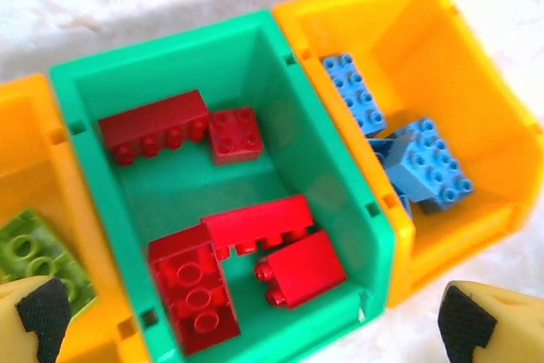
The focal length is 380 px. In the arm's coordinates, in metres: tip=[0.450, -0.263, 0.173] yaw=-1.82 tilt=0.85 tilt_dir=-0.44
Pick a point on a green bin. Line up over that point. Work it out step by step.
Green bin: pixel (265, 41)
Where the gripper would land: (205, 304)
Gap right in the image ≈ 0.022 m
Gap up in the image ≈ 0.135 m
Image right, in the arm's axes = (cos(yaw), sin(yaw)) = (cos(-1.82), sin(-1.82)) = (-0.247, -0.969)
Image up, in the arm's axes = (-sin(yaw), cos(yaw)) = (0.969, -0.247)
Move = gap right × image right + gap up × image up = 0.022 × (-0.247, -0.969) + 0.135 × (0.969, -0.247) = (0.125, -0.055) m
New position = tip + move = (0.450, -0.263) + (0.125, -0.055) = (0.575, -0.318) m
Distance to move = √(0.125² + (-0.055)²) = 0.137 m
Lined up before the move (within 0.02 m)? 0.137 ≥ 0.02, so no
